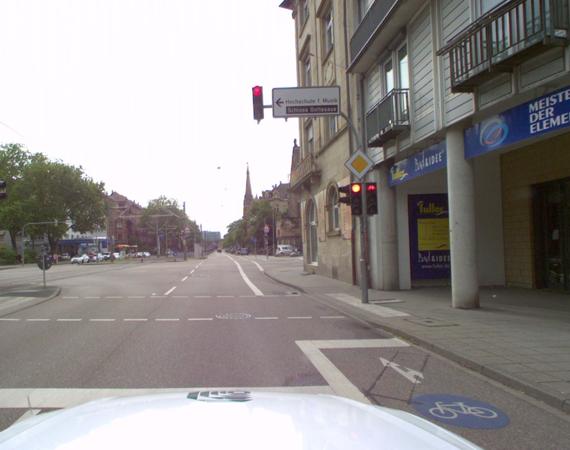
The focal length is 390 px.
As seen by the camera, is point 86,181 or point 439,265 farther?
point 86,181

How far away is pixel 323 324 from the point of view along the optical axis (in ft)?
24.9

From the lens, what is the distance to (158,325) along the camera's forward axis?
7075 millimetres

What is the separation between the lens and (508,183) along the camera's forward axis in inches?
528

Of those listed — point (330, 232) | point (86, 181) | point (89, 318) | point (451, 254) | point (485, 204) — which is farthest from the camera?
point (86, 181)

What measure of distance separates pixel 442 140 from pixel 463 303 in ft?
12.2

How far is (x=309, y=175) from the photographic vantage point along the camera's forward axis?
1844 centimetres

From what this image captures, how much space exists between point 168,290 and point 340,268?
6.75 m

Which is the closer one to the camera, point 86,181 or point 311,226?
point 311,226

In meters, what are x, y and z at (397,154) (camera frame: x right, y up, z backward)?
(3.21, 2.06, -12.62)

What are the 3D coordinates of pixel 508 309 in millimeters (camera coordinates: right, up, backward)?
(4445, -1739, -8914)

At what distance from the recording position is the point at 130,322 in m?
7.24

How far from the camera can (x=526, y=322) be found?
24.4ft

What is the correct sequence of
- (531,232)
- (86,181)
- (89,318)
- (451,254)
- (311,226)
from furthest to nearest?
(86,181)
(311,226)
(531,232)
(451,254)
(89,318)

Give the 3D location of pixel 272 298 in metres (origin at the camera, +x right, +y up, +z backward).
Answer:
(-0.46, -2.13, -11.27)

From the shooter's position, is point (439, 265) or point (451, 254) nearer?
point (451, 254)

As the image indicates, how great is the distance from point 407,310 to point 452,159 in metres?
3.39

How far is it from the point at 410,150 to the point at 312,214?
9643 millimetres

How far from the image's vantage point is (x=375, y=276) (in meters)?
13.1

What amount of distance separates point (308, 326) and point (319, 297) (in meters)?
4.42

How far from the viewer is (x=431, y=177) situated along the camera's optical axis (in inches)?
526

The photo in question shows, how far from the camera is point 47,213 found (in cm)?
6092

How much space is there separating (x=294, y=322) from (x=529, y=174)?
8.85 m
